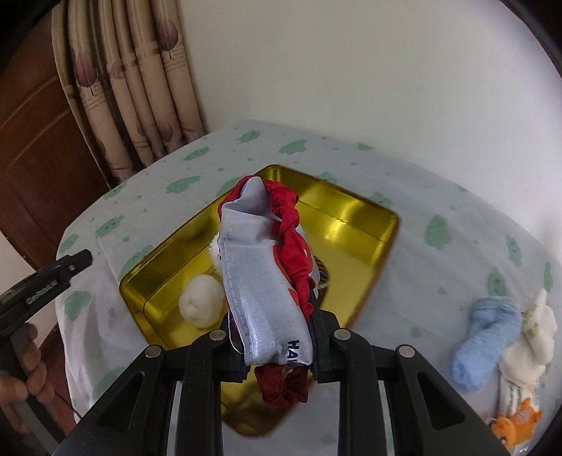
Give an estimate of the distance between the surface at <268, 390> and the surface at <133, 244>. (in centimetres) Leave out the unit.
27.9

Which of the surface at <292, 155> or the surface at <262, 271> is the shorter distance from the camera?
surface at <262, 271>

How far from the camera would you say the surface at <133, 244> is in centimetres? Leave out the unit.
25.8

Would you say the surface at <268, 390> is behind the surface at <129, 160>, depth-wise, from the camera's view?
nope

am i right that the surface at <215, 357> is further from camera than the surface at <190, 121>
nope

